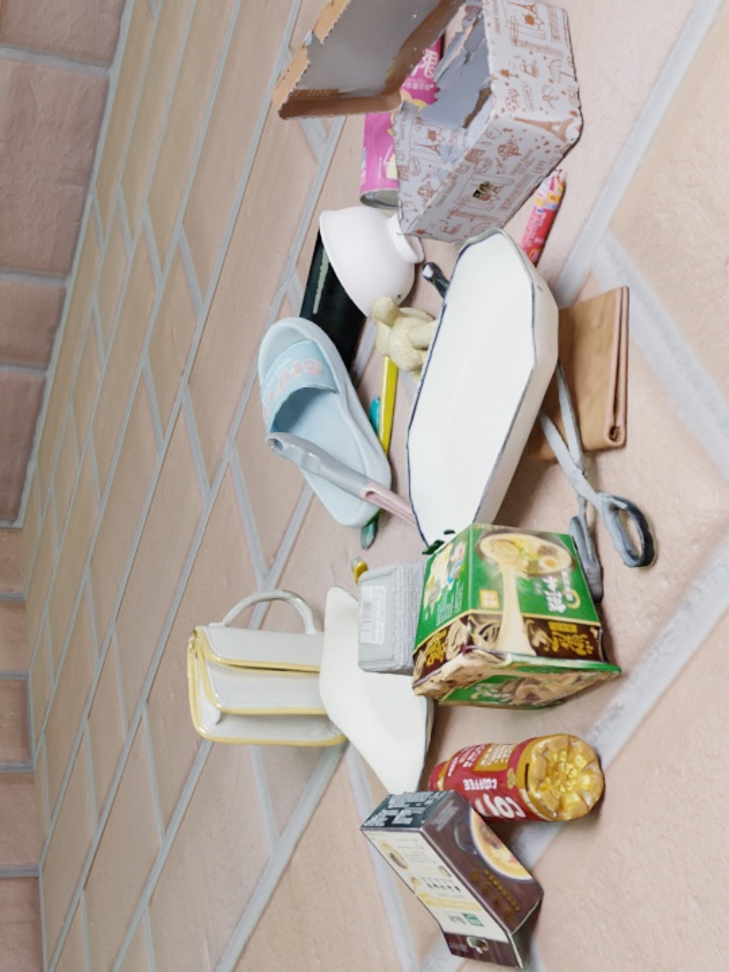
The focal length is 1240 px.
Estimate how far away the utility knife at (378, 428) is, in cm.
123.1
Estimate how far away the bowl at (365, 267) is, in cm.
116.6
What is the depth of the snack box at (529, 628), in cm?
85.4
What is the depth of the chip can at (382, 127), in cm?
116.2
